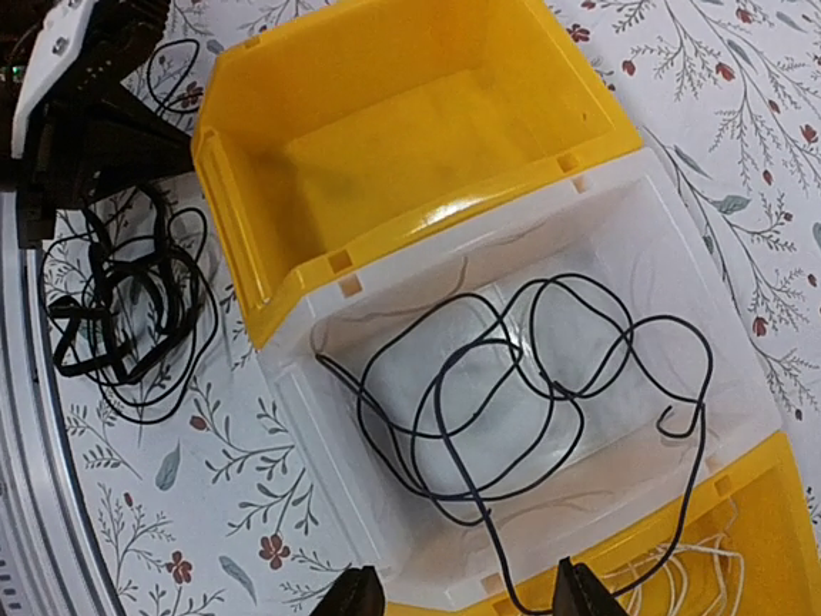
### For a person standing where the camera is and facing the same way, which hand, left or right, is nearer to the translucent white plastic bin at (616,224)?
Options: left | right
right

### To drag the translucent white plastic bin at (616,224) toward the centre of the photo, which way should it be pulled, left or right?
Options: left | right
left

